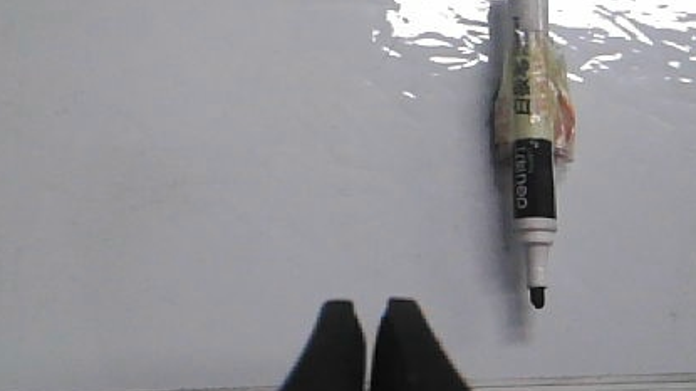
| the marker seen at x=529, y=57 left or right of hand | Right. |
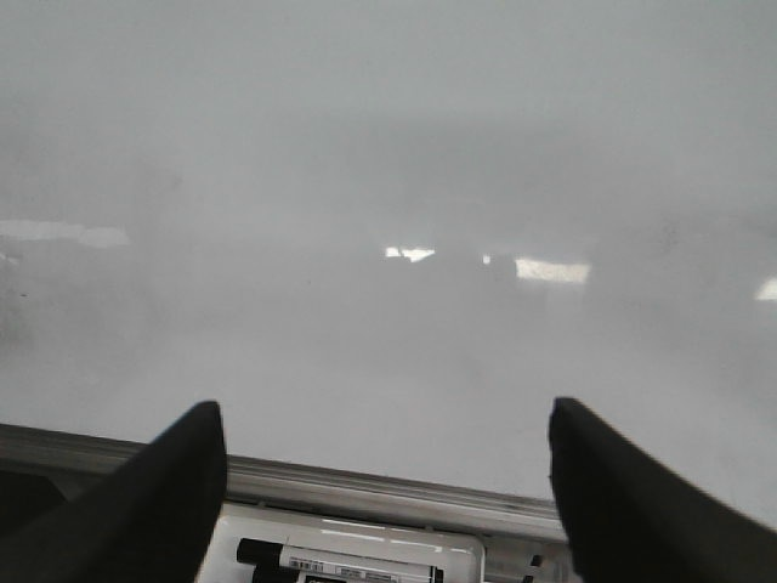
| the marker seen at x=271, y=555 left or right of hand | Left. |
